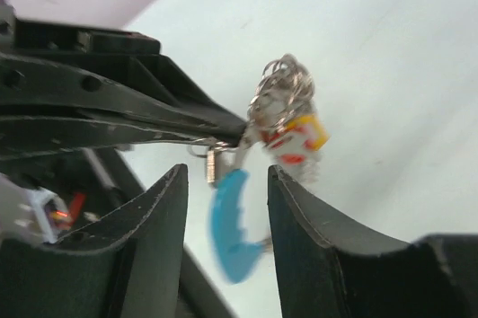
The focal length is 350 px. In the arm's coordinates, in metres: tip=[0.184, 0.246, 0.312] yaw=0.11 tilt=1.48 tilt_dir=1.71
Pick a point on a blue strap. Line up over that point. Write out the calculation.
Blue strap: at (231, 224)
Going straight down, the gripper lands at: (319, 289)
Gap right in the image ≈ -0.016 m
Gap up in the image ≈ -0.005 m, after correcting for the viewing angle (in raw pixels, the point is above the landing spot)
Image right, in the arm's axes = (cos(yaw), sin(yaw)) = (cos(0.11), sin(0.11)) = (0.994, 0.110)
Image up, in the arm's axes = (-sin(yaw), cos(yaw)) = (-0.110, 0.994)
Move = gap right * image right + gap up * image up = -0.016 * (0.994, 0.110) + (-0.005) * (-0.110, 0.994) = (-0.015, -0.007) m
New position = tip + move = (0.184, 0.246) + (-0.015, -0.007) = (0.169, 0.239) m
Distance to move = sqrt((-0.015)^2 + (-0.007)^2) = 0.017 m
Lined up before the move (within 0.02 m)? 0.017 < 0.02, so yes
